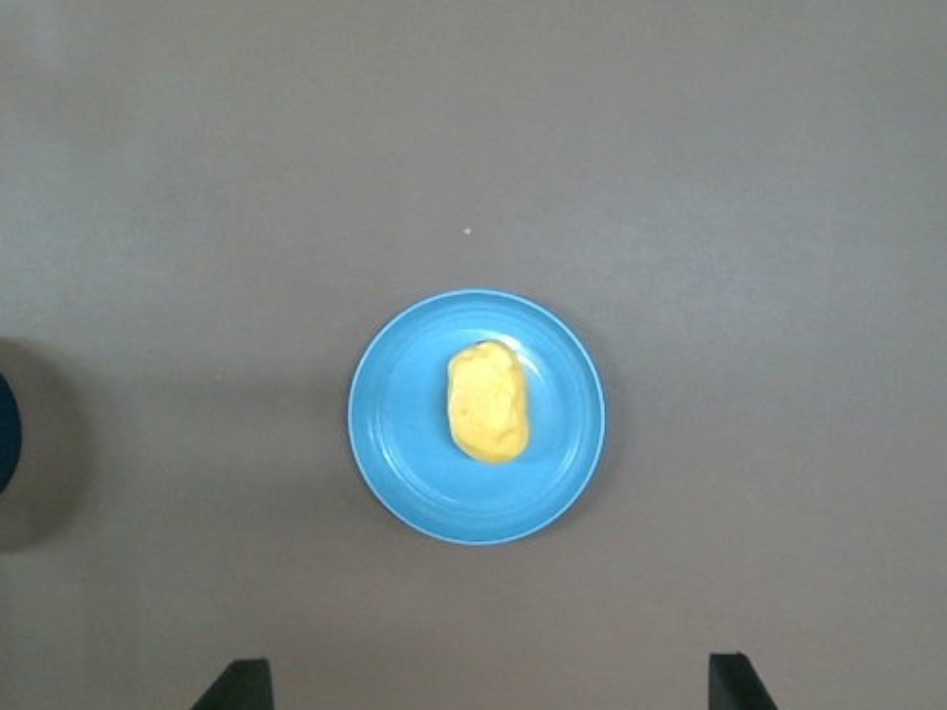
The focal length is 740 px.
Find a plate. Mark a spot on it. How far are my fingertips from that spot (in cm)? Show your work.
Where the fingertips would meet: at (491, 668), depth: about 16.4 cm
Plate: at (452, 496), depth: about 58.9 cm
Forward = object depth - fingertip depth = 58.9 - 16.4 = 42.5 cm
Right of the fingertips: about -5.9 cm
Down from the fingertips: about 1.8 cm
Distance = sqrt(forward^2 + right^2 + down^2) = sqrt(42.5^2 + (-5.9)^2 + 1.8^2) = 42.9 cm
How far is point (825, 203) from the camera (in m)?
0.571
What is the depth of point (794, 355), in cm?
58.2
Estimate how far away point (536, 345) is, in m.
0.577
